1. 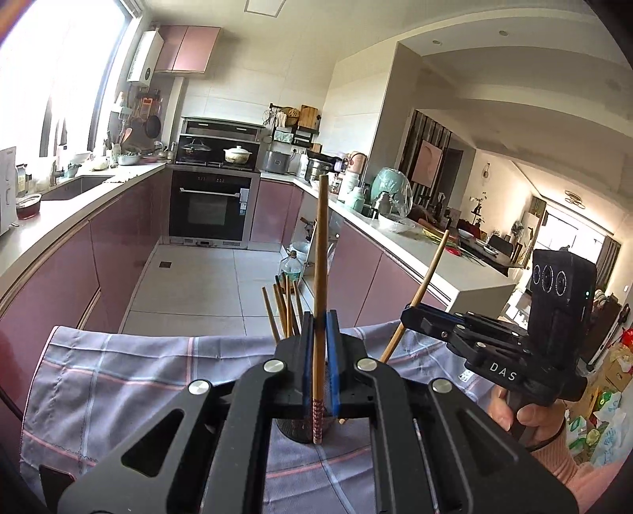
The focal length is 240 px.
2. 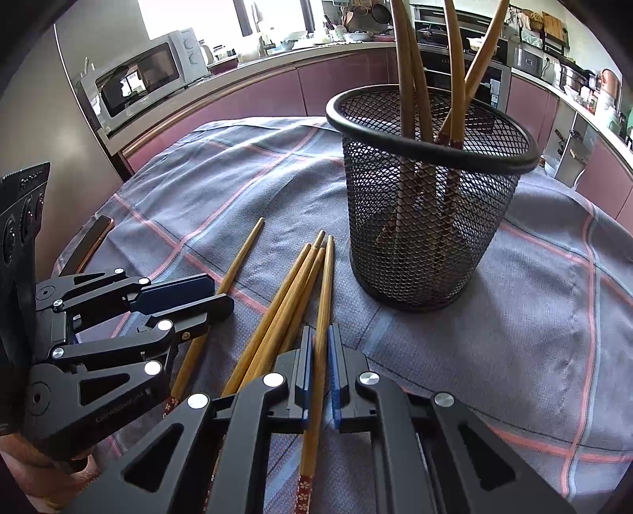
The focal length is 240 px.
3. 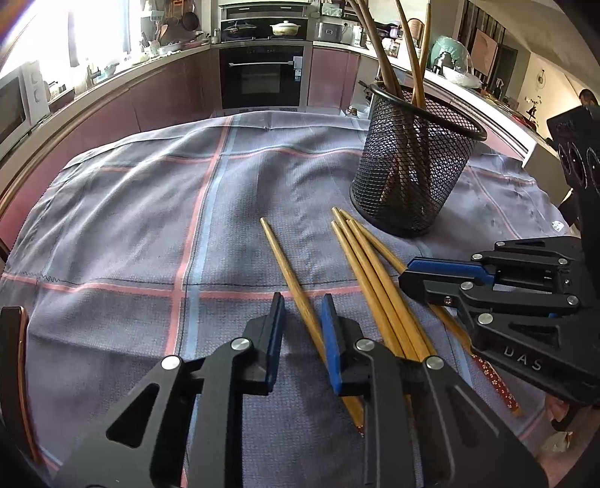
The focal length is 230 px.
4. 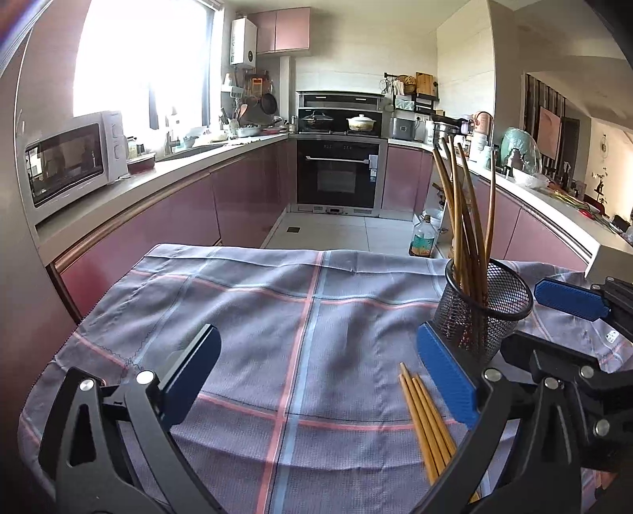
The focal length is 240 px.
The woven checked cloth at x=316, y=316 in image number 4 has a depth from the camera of 0.27 m.
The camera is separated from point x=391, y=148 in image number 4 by 1.98 m.
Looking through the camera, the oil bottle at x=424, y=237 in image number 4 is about 1.63 m away.
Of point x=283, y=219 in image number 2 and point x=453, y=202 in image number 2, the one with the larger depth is point x=283, y=219 in image number 2.
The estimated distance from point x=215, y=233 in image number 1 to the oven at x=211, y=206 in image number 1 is 0.29 m.
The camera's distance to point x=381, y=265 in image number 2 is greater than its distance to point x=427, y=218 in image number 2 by 0.04 m.
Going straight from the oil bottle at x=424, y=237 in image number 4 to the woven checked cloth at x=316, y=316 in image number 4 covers 1.57 m.
